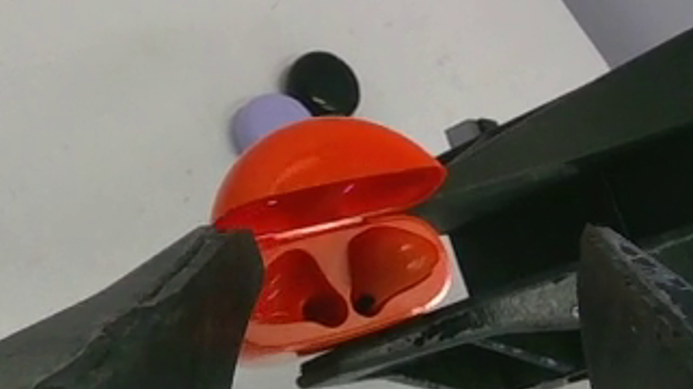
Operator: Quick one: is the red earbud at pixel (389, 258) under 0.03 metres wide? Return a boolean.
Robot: true
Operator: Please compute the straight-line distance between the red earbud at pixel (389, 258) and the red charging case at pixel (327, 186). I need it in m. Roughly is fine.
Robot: 0.02 metres
